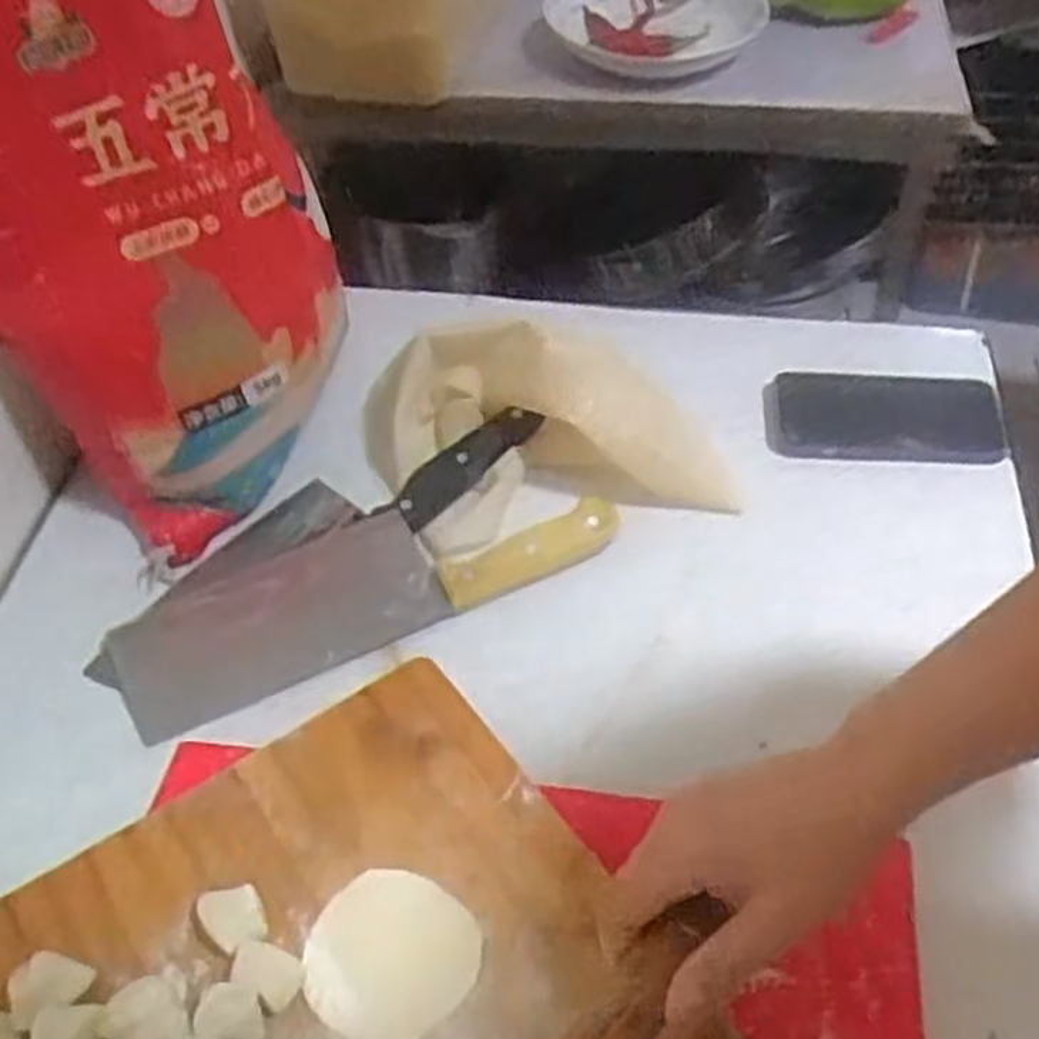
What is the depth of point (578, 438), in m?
0.630
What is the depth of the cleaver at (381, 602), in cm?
62.8
